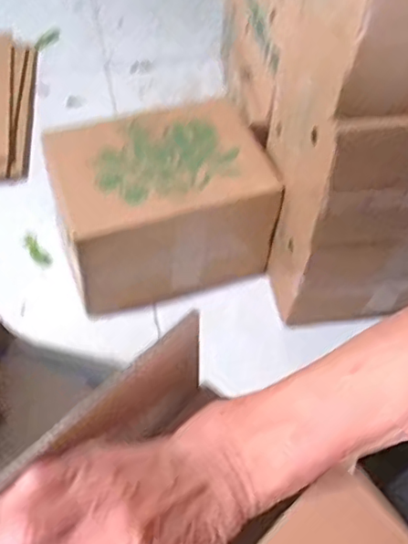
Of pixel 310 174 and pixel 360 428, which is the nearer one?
pixel 360 428

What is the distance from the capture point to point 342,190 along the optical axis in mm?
695

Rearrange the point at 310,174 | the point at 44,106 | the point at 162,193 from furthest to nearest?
the point at 44,106, the point at 162,193, the point at 310,174

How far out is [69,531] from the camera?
0.839 ft

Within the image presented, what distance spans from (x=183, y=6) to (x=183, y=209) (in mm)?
834

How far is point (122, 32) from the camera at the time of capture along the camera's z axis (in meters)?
1.37

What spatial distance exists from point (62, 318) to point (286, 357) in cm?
34.7

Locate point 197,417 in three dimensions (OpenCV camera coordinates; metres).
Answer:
(-0.003, 0.080, 0.327)

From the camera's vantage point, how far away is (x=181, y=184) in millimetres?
811

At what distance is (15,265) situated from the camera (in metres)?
0.96

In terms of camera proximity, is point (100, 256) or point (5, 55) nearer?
point (100, 256)

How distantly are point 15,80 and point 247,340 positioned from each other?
0.73m

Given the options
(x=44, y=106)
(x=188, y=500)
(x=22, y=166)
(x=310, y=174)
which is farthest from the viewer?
(x=44, y=106)

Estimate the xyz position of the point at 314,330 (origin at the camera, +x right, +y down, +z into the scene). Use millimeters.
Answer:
(170, 91, 927)

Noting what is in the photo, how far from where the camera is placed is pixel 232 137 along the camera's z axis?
0.89 meters

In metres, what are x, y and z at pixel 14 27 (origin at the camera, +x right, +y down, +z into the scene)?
(-0.418, -0.537, 1.332)

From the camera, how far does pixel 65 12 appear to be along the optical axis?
139.0 centimetres

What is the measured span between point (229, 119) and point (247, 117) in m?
0.07

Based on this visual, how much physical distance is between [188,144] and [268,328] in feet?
0.99

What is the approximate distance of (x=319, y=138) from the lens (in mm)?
675

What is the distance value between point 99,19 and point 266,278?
0.81m

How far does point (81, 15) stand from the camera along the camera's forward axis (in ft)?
4.56
